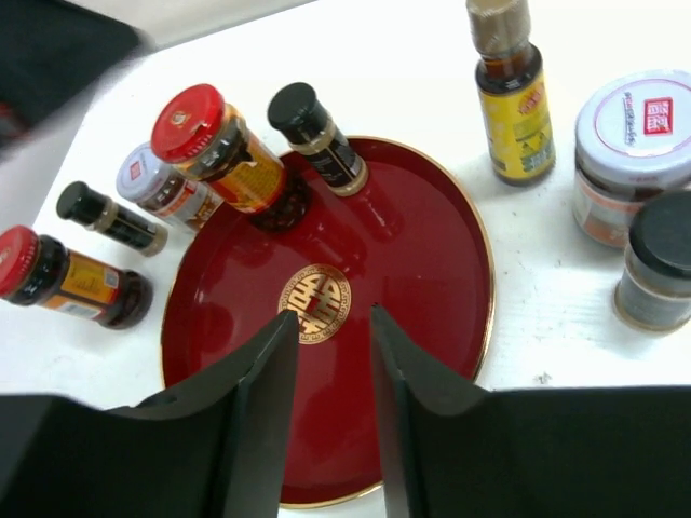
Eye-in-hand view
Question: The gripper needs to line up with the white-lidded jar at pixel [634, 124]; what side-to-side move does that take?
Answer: Looks like 0.147 m right.

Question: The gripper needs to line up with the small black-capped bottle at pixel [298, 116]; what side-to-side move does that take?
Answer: Looks like 0.028 m left.

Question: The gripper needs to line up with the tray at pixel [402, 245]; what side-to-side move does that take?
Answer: Looks like 0.050 m right.

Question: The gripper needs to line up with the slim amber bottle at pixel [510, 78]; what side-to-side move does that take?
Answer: Looks like 0.096 m right.

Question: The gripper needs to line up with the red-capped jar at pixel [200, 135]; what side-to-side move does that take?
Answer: Looks like 0.095 m left.

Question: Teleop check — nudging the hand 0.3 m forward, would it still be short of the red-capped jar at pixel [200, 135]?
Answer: Nope.

